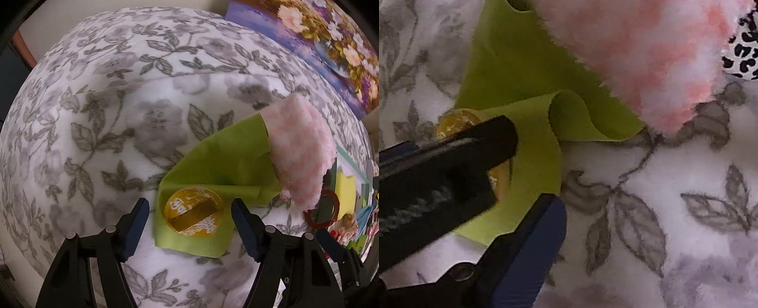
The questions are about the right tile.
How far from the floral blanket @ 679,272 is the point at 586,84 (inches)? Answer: Just about 3.7 in.
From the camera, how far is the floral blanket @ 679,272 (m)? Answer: Maybe 0.150 m.
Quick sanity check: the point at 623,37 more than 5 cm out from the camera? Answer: Yep.
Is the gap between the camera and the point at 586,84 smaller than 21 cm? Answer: Yep.
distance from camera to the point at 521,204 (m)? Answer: About 0.182 m from the camera.
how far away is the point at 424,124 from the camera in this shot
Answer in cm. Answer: I'd say 23.3 cm.
